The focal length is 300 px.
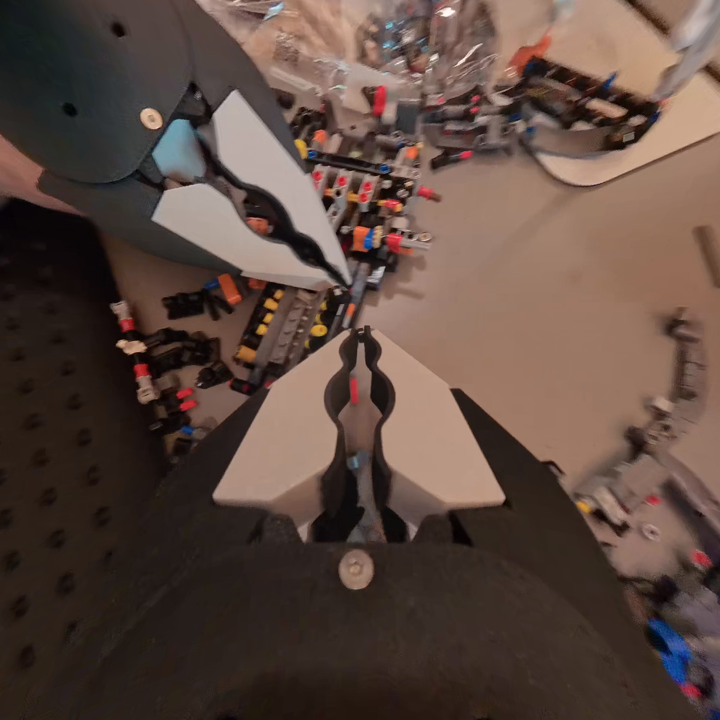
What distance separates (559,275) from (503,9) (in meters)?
0.272

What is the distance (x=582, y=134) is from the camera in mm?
229

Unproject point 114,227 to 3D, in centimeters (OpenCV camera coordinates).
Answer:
(-9.7, -5.2, 11.9)

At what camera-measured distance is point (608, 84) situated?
8.46 inches

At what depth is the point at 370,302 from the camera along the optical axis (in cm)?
20.6

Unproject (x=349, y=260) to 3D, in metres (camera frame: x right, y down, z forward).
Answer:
(-0.007, -0.065, 0.198)

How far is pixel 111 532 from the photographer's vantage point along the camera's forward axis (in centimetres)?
15.0

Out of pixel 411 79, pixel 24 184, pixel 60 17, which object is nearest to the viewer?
pixel 60 17

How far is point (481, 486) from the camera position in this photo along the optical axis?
2.62 inches

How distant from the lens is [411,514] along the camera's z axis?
7.1cm

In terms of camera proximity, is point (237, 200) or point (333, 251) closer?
point (333, 251)

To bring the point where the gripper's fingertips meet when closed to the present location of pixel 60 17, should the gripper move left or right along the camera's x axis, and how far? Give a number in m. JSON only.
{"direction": "left", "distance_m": 0.092}

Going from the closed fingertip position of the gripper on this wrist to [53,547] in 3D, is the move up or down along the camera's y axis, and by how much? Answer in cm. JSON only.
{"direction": "down", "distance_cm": 10.7}

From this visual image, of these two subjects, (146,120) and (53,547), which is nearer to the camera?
(146,120)

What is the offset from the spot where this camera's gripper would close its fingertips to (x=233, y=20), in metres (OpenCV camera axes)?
(-0.100, -0.252, 0.085)

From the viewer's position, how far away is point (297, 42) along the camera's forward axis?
0.698 ft

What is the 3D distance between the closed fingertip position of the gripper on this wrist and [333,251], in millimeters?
52

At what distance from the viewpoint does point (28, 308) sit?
0.602 ft

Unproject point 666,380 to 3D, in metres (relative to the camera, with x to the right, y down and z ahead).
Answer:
(0.190, 0.012, 0.187)

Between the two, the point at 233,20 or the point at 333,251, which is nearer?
the point at 333,251

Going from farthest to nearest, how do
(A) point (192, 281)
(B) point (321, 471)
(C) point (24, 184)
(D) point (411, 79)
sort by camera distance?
1. (D) point (411, 79)
2. (A) point (192, 281)
3. (C) point (24, 184)
4. (B) point (321, 471)

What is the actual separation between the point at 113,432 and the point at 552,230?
309 mm

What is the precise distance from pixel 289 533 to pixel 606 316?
0.770 feet

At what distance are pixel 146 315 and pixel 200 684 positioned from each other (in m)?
0.219

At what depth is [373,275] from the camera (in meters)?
0.195

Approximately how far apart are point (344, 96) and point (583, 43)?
0.206 m

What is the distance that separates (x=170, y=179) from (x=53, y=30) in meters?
0.050
